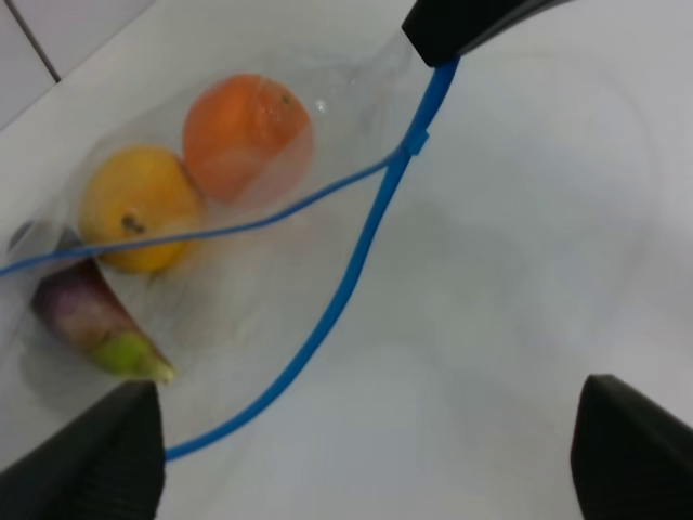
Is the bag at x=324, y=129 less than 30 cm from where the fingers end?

nope

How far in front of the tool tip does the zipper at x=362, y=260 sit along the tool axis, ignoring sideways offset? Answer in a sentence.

In the pointing direction, the distance still to close between the jaws and the zipper at x=362, y=260 is 27.2 cm.

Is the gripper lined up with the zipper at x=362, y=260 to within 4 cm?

nope

